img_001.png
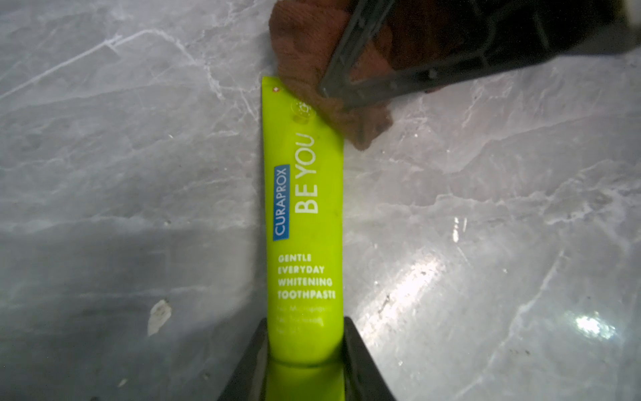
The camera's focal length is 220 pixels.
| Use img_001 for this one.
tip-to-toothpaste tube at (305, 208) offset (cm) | left 0.2, then up 4.4, then forward 1.9 |
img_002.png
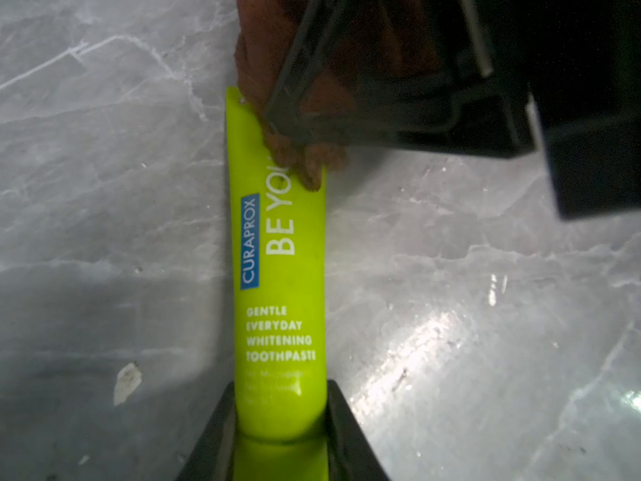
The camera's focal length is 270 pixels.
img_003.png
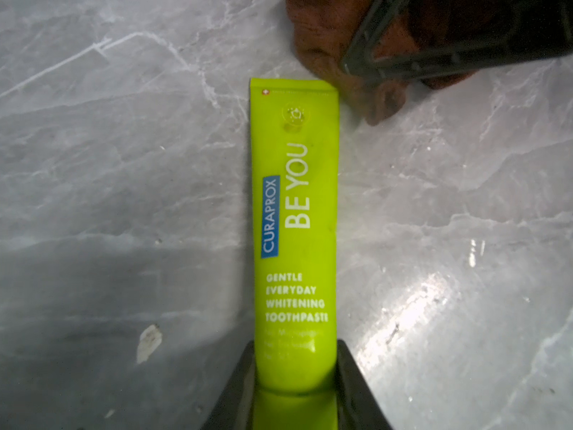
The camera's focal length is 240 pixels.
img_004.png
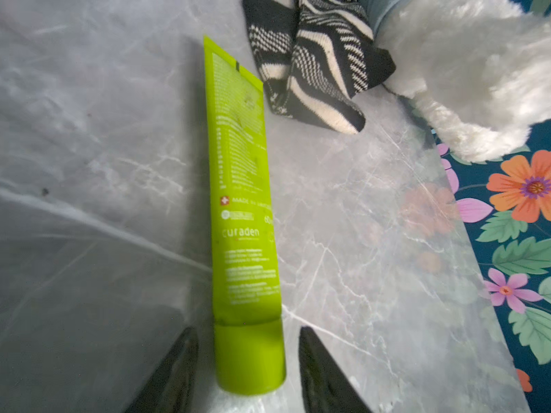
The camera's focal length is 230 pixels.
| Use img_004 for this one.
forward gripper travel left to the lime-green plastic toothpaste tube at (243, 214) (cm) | 2.4 |
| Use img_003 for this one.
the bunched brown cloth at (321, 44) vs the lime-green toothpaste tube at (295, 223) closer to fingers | lime-green toothpaste tube |
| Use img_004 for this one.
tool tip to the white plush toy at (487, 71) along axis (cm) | 11.0 |
